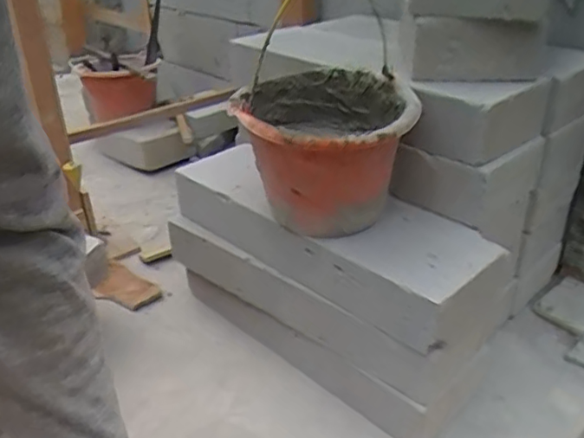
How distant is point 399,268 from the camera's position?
0.847 meters

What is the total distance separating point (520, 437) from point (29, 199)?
37.02 inches

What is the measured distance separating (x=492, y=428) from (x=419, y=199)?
423 millimetres

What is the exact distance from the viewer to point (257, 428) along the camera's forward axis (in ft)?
3.216

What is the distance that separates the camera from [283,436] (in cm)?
95.6

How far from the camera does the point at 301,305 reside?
1010 mm

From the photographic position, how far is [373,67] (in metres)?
0.948

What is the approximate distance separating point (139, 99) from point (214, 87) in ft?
0.849

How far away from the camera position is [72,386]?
13.78 inches

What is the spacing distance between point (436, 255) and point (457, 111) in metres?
0.221

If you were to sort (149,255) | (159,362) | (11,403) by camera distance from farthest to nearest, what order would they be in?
(149,255) > (159,362) > (11,403)

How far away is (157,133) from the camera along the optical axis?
1887 mm

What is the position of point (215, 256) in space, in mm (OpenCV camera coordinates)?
(-148, 73, 1110)

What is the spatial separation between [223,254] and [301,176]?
0.307 meters

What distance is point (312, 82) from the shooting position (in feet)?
3.320

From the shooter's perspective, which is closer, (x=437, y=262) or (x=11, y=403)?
(x=11, y=403)

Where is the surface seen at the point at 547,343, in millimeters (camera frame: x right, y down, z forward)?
(520, 254, 1172)

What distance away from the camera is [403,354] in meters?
0.873

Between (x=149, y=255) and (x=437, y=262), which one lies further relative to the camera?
(x=149, y=255)

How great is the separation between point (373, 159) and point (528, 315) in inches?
26.83

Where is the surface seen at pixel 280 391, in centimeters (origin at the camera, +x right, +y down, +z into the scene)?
(-2.1, 31.4, 104.5)

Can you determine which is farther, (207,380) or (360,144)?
(207,380)

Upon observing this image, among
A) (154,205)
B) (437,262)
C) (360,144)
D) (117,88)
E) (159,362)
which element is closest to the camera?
(360,144)
